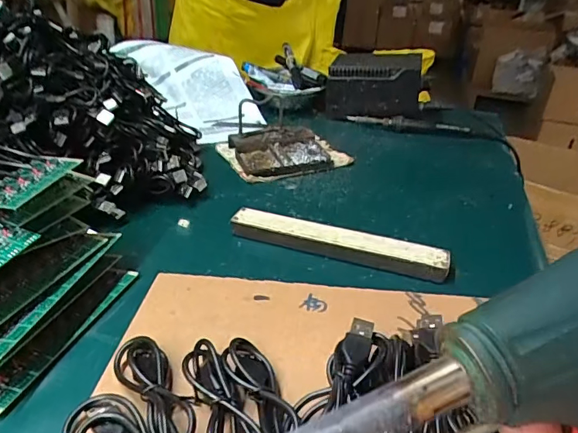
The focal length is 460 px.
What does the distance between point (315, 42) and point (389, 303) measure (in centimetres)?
118.7

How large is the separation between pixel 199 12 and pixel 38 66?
0.810 m

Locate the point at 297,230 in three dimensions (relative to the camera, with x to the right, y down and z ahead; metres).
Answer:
(0.008, 0.013, 0.423)

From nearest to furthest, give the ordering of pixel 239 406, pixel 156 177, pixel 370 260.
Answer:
pixel 239 406 < pixel 370 260 < pixel 156 177

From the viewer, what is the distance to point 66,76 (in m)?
0.479

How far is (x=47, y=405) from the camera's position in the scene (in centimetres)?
26.9

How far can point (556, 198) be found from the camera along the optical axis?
1143 millimetres

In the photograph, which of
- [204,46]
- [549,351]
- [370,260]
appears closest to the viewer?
[549,351]

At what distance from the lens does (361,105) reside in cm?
71.2

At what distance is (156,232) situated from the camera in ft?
1.504

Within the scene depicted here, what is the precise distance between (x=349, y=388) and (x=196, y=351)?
0.085 m

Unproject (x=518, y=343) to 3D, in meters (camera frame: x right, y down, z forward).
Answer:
(0.057, 0.032, 0.114)

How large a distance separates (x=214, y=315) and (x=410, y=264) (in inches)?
7.15

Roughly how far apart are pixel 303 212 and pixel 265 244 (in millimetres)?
76

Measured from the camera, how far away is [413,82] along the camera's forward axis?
0.697 metres

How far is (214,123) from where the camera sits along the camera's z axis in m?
0.710

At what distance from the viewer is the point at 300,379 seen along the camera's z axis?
0.257 metres

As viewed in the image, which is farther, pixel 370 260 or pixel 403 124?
pixel 403 124

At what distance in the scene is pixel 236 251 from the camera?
0.430 m

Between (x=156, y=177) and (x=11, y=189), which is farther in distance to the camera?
(x=156, y=177)

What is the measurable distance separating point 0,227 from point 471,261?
379 mm

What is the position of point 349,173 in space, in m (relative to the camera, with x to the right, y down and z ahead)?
(0.076, -0.054, 0.575)

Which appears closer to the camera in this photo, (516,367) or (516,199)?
(516,367)
